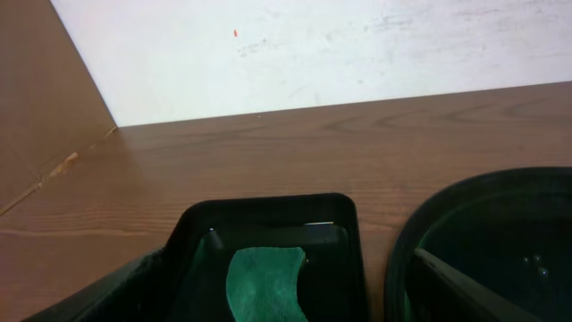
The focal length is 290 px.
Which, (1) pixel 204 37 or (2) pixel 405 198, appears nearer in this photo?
(2) pixel 405 198

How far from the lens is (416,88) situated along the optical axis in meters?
0.559

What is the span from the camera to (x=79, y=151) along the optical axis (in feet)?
1.973

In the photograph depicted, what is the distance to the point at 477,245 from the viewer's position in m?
0.269

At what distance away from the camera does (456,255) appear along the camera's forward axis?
0.265 m

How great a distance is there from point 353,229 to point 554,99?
0.448 meters

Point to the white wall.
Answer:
(357, 45)

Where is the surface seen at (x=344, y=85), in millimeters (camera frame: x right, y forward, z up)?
(113, 572, 151)

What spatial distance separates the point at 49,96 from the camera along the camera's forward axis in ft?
1.787

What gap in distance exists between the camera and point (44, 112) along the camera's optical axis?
1.754 ft

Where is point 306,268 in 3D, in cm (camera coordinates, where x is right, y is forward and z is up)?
(1.8, 28.1, -10.3)

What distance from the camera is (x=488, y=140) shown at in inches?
16.12

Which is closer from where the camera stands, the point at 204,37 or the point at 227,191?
the point at 227,191

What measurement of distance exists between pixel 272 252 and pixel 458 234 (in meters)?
0.183

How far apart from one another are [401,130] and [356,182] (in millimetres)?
155

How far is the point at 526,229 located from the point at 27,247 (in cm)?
58.6

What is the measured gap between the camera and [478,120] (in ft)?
1.505

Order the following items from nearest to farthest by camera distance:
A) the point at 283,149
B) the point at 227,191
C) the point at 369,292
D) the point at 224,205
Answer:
the point at 369,292 < the point at 224,205 < the point at 227,191 < the point at 283,149
